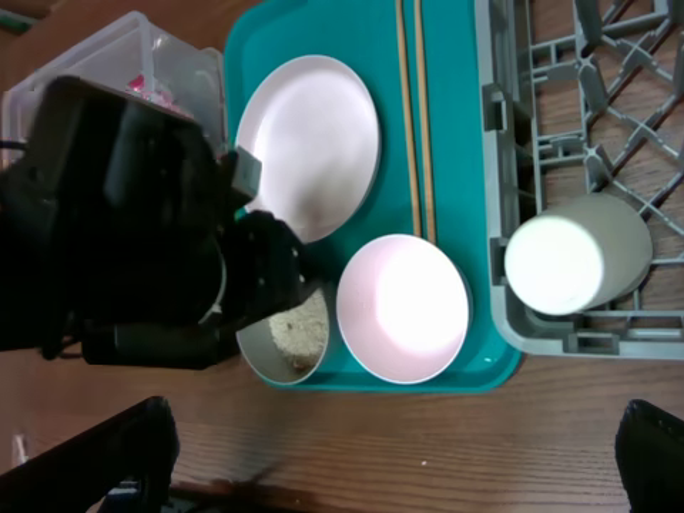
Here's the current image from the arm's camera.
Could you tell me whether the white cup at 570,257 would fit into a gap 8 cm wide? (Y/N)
Y.
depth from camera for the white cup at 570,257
Looks like 25.0 cm.
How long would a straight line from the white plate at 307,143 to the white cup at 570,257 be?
Approximately 31.3 cm.
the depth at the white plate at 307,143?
Around 47.4 cm.
